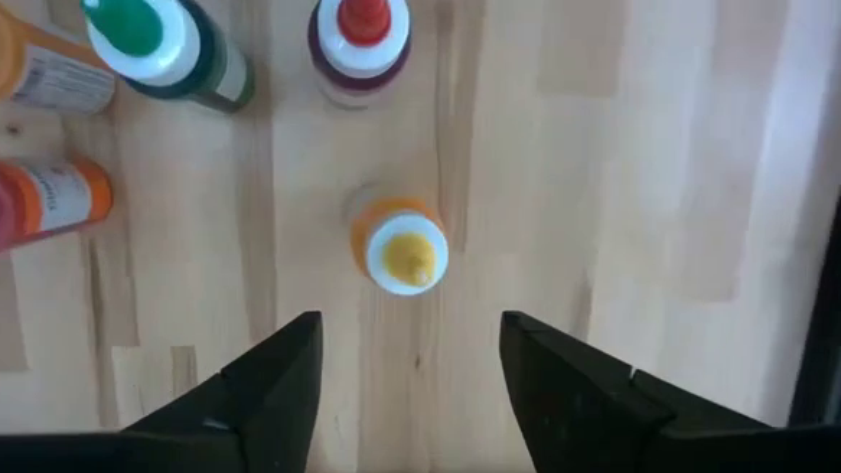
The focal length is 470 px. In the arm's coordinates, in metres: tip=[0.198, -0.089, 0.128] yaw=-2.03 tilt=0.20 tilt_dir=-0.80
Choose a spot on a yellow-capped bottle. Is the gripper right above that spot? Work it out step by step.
Yellow-capped bottle: at (404, 250)
Where the gripper would land: (401, 295)
Error right in the image ≈ 0.001 m
Error up in the image ≈ 0.014 m
Image right, in the arm's axes = (cos(yaw), sin(yaw)) = (cos(-2.03), sin(-2.03)) = (-0.443, -0.896)
Image up, in the arm's axes = (-sin(yaw), cos(yaw)) = (0.896, -0.443)
Move = error right · image right + error up · image up = 0.001 · (-0.443, -0.896) + 0.014 · (0.896, -0.443) = (0.012, -0.007) m
Goal = tip + move = (0.198, -0.089) + (0.012, -0.007) = (0.210, -0.096) m
Distance to move = √(0.012² + (-0.007)²) = 0.014 m
Lined up (within 0.02 m)? 0.014 < 0.02, so yes
